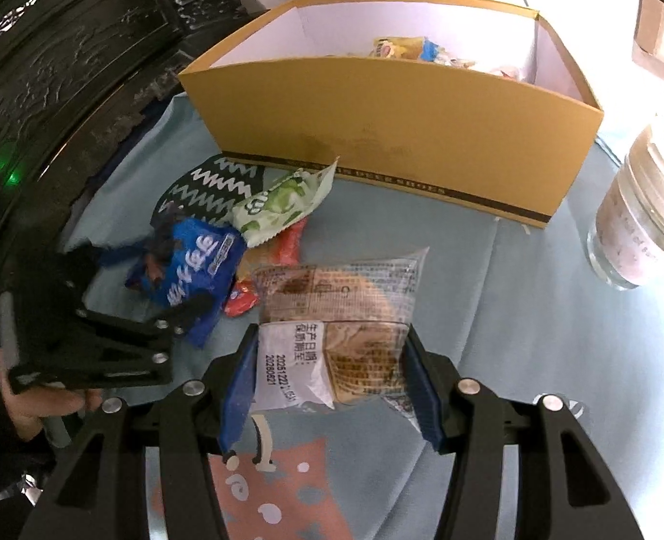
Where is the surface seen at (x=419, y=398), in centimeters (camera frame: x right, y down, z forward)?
(2.7, 4.0, 8.3)

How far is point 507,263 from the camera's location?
18.8 centimetres

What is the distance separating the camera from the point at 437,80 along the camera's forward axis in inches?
5.15

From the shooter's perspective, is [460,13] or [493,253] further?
[460,13]

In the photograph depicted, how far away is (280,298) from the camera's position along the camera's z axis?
0.11 m

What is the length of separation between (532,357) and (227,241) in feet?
0.73

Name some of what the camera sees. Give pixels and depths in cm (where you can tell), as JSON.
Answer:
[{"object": "white date label", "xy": [292, 366], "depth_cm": 9.8}, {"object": "green-and-white snack packet", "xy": [283, 199], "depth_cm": 20.4}, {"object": "pale blue tablecloth", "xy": [505, 325], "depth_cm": 17.0}, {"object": "red-and-orange snack packet", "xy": [283, 247], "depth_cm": 20.4}, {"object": "clear glass jar", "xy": [646, 218]}]

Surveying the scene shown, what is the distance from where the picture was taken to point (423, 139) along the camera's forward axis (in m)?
0.18

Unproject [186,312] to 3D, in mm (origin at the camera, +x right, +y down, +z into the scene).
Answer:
(-93, 28, 173)

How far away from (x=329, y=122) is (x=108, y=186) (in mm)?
326

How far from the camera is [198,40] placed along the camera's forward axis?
0.35 metres

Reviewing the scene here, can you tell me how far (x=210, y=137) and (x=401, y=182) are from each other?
0.25 m

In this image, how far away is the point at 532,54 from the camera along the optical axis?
0.21 metres

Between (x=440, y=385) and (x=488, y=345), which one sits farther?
(x=488, y=345)

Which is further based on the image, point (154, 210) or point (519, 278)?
point (154, 210)

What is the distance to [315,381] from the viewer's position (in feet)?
0.32

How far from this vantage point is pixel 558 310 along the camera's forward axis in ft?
0.54

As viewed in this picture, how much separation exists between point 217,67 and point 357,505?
12.41 inches
